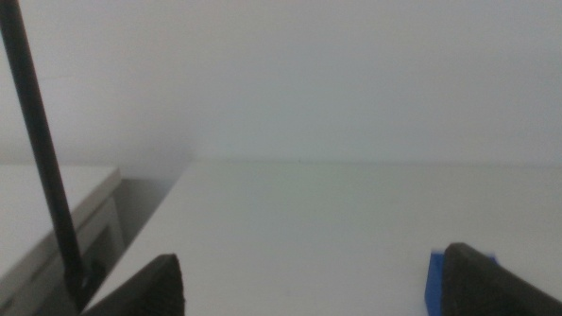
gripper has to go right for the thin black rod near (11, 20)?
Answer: no
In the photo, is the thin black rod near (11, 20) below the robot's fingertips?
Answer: no
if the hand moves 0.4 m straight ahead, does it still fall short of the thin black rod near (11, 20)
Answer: no
